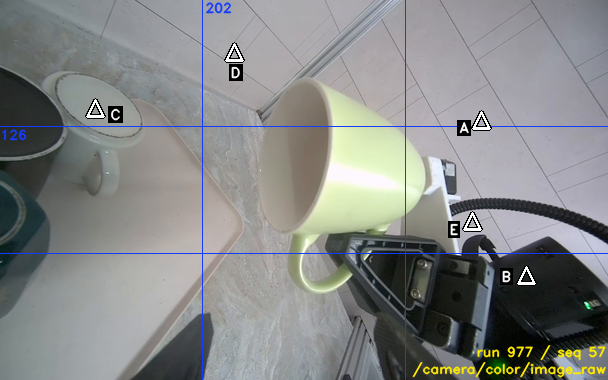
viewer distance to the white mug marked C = 8 inches
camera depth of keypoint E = 22 inches
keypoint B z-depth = 7 inches
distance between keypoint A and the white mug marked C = 29 inches
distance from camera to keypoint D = 21 inches
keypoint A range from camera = 21 inches
